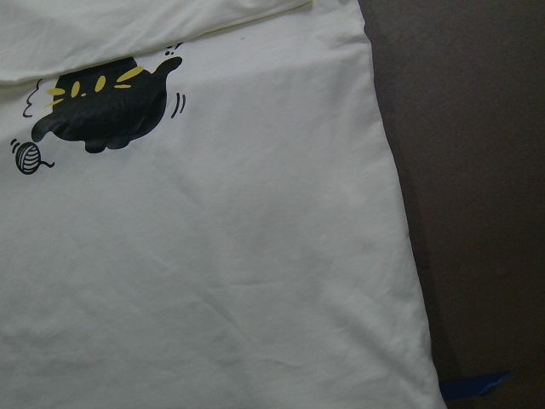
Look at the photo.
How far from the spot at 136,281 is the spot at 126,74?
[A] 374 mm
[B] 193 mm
B
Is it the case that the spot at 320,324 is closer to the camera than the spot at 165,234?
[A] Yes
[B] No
A
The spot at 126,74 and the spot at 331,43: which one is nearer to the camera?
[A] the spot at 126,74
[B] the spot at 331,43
B
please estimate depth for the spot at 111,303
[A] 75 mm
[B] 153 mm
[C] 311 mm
C
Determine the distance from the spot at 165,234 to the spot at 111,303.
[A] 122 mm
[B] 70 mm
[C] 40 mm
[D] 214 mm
B
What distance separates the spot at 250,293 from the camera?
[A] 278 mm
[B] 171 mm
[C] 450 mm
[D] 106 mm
A
